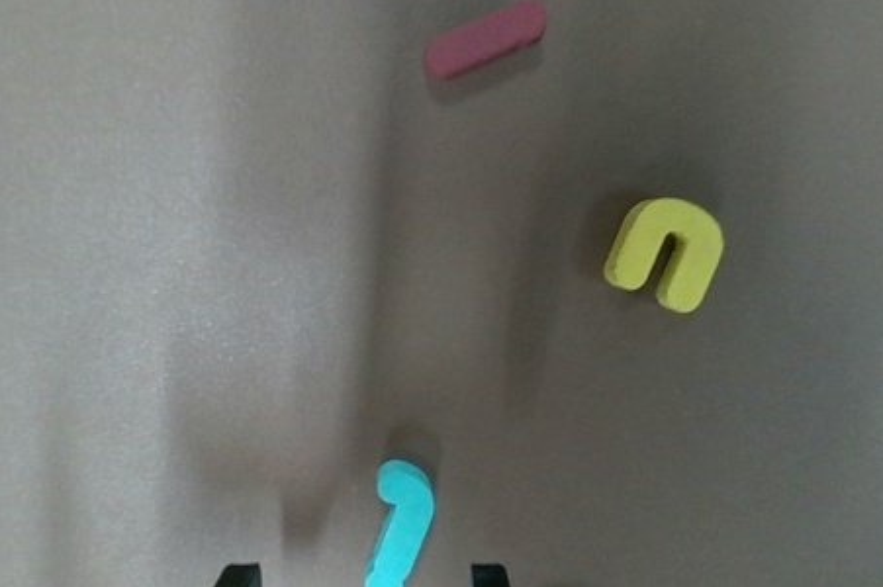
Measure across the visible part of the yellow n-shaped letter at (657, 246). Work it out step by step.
Actual span: about 2.5 cm
Opposite edges: (621, 231), (714, 271)
Apparent span = sqrt((714 - 621)^2 + (271 - 231)^2) = 101 px
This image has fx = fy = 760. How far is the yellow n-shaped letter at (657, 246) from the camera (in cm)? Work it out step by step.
Depth = focal length * actual span / apparent span = 760 * 2.5 / 101 = 18.8 cm
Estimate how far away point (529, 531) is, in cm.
19.0
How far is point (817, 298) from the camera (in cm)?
18.8
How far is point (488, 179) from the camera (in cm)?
18.0
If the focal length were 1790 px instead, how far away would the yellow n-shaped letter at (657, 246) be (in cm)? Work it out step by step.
Depth = focal length * actual span / apparent span = 1790 * 2.5 / 101 = 44.3 cm
